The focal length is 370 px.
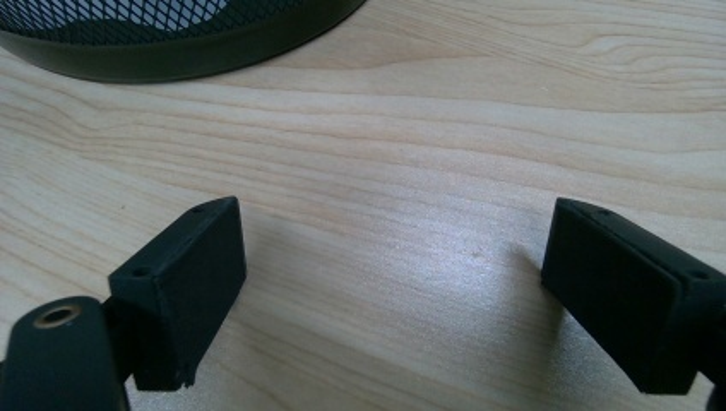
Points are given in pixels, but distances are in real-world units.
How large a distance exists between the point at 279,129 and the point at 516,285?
0.087 metres

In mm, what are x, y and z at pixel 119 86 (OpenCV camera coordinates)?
(-87, -43, 133)

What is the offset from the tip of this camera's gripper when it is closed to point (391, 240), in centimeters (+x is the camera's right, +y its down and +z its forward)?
(-0.1, 0.4, -0.5)

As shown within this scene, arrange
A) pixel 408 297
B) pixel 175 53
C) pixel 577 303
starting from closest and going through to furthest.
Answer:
pixel 577 303 → pixel 408 297 → pixel 175 53

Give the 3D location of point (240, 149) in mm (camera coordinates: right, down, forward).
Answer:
(-40, -18, 121)

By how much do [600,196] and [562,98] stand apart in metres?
0.039

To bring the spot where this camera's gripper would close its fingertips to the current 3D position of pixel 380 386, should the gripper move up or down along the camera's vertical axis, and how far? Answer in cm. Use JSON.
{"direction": "down", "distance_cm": 3.8}

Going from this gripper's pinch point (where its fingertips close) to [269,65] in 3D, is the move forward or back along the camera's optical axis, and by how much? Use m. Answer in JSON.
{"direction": "forward", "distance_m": 0.025}

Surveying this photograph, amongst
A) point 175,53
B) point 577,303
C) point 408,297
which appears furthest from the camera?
point 175,53

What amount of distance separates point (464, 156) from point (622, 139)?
5.4 cm

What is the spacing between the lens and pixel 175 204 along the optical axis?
112 mm

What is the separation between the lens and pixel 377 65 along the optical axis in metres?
0.137

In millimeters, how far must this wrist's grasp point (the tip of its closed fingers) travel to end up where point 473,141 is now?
40

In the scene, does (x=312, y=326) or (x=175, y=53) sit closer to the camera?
(x=312, y=326)

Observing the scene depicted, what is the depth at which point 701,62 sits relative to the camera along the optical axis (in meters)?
0.139

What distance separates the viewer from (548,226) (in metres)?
0.110

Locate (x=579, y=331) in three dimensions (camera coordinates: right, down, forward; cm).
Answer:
(5.7, 3.3, 9.7)

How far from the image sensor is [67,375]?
0.046m

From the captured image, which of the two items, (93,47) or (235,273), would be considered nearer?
(235,273)

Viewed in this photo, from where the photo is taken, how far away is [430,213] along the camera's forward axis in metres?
0.111

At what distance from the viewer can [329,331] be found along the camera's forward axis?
9.6cm

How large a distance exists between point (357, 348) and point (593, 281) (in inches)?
2.20

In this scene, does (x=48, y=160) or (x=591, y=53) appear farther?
(x=591, y=53)

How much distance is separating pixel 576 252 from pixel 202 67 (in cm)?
12.7

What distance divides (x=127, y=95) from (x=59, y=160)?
0.031 meters

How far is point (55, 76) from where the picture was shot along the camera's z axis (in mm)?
135

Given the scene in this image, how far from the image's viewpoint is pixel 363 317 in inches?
3.85
